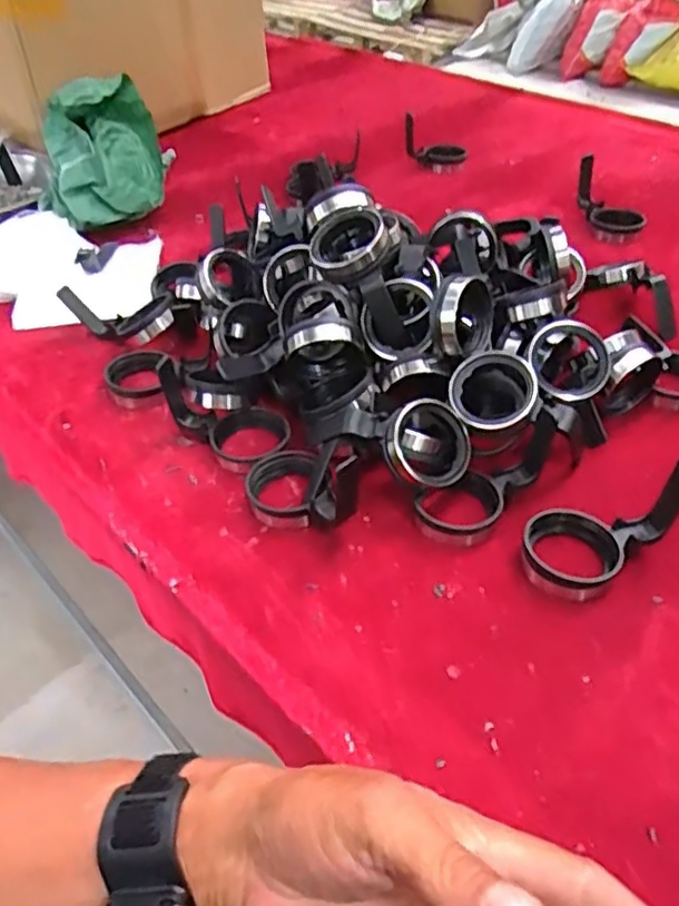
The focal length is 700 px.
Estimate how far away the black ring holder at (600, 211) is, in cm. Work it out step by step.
Opposite edges: (580, 160), (640, 232)
Physical span ≈ 12.7 cm
Span in pixels = √((640 - 580)² + (232 - 160)²) = 94 px
Depth = focal length · physical span / span in pixels = 700 · 12.7 / 94 = 94.6 cm
